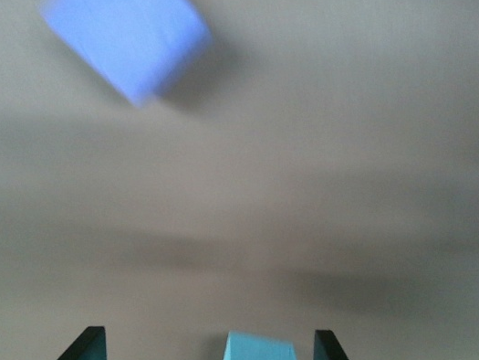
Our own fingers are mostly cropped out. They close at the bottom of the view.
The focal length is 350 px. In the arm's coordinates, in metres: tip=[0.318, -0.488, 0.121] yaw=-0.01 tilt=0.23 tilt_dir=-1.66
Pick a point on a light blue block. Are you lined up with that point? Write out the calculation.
Light blue block: at (140, 37)
Going straight down, the gripper lands at: (222, 241)
Offset right in the image ~ -0.034 m
Offset up in the image ~ 0.140 m
Image right, in the arm's axes = (cos(yaw), sin(yaw)) = (cos(-0.01), sin(-0.01)) = (1.000, -0.010)
Image up, in the arm's axes = (-sin(yaw), cos(yaw)) = (0.010, 1.000)
Move = offset right * image right + offset up * image up = -0.034 * (1.000, -0.010) + 0.140 * (0.010, 1.000) = (-0.033, 0.140) m
Goal = tip + move = (0.318, -0.488) + (-0.033, 0.140) = (0.285, -0.348) m
Length of the move = sqrt((-0.033)**2 + 0.140**2) = 0.144 m
Lined up (within 0.02 m)? 0.144 >= 0.02, so no
